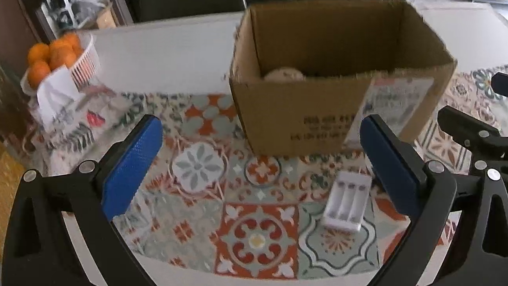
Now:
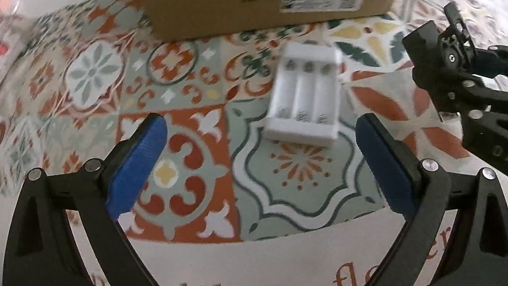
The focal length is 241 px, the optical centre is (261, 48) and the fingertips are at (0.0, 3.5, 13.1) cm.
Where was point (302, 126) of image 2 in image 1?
[341, 222]
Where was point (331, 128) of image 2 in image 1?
[358, 225]
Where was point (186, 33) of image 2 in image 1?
[274, 152]
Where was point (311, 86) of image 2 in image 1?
[351, 197]
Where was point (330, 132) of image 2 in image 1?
[357, 227]
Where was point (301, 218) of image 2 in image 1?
[332, 269]
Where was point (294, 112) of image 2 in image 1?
[338, 212]
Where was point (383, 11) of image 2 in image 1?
[409, 141]
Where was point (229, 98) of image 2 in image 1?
[301, 200]
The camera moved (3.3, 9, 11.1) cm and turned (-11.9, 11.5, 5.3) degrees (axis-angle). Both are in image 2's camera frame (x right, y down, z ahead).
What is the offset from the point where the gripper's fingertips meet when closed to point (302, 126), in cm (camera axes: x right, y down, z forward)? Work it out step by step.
Same point in image 1: (341, 222)
Lens distortion: too large to triangulate
Depth: about 14.4 cm
Right of the camera: about 2.6 cm
Down from the camera: about 4.9 cm
Offset = (right, down, depth) - fingertips = (2.6, 4.9, 14.4) - (0.0, 3.5, 13.1) = (2.6, 1.4, 1.3) cm
If I closed now, would that point be between the fingertips? maybe
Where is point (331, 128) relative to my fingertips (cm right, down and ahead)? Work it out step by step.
Same point in image 1: (358, 225)
Lens distortion: too large to triangulate
Depth: about 14.1 cm
Right of the camera: about 4.5 cm
Down from the camera: about 5.0 cm
Offset = (right, down, depth) - fingertips = (4.5, 5.0, 14.1) - (0.0, 3.5, 13.1) = (4.5, 1.5, 1.0) cm
If I closed now, would that point be between the fingertips? maybe
